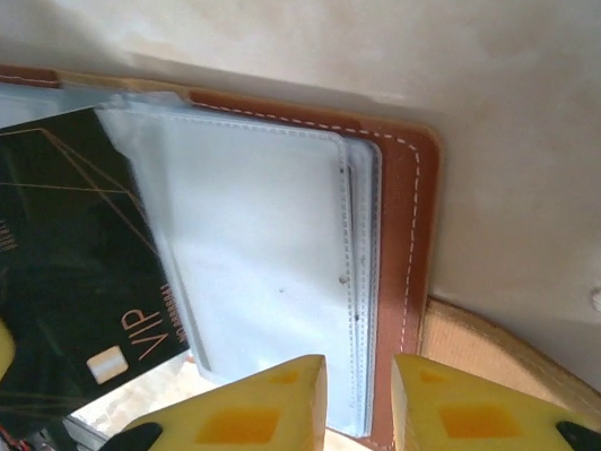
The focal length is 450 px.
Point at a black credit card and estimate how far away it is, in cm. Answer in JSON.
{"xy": [63, 225], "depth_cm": 10.4}
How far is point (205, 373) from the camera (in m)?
0.14
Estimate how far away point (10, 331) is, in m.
0.10
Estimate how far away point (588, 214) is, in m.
0.08
